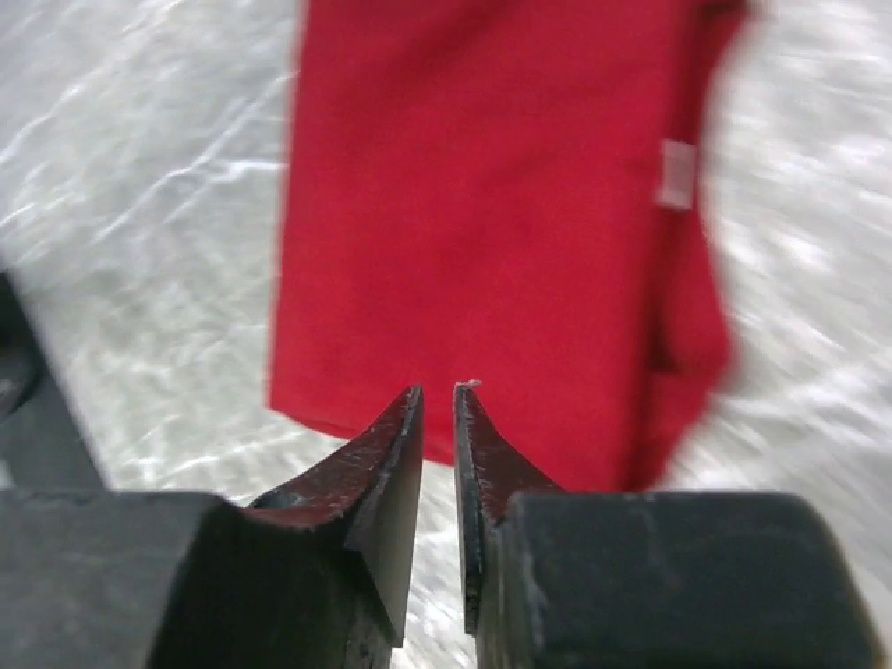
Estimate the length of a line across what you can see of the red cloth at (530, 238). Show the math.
Actual span ≈ 20.6 cm
Endpoints: (283, 227), (707, 247)
Apparent span = √((707 - 283)² + (247 - 227)²) = 424 px
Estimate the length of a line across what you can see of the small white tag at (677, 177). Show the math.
Actual span ≈ 2.6 cm
Endpoints: (675, 209), (680, 143)
Apparent span = √((680 - 675)² + (209 - 143)²) = 66 px
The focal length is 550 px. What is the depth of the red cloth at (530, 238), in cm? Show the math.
Depth = focal length · actual span / apparent span = 550 · 20.6 / 424 = 26.7 cm
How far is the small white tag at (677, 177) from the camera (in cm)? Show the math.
Depth = focal length · actual span / apparent span = 550 · 2.6 / 66 = 21.7 cm
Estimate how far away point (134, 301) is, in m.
0.413
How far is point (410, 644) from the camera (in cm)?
29.5
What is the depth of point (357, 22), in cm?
28.1
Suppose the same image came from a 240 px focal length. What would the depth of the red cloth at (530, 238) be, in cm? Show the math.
Depth = focal length · actual span / apparent span = 240 · 20.6 / 424 = 11.7 cm
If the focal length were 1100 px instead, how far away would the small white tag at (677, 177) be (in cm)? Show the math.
Depth = focal length · actual span / apparent span = 1100 · 2.6 / 66 = 43.3 cm
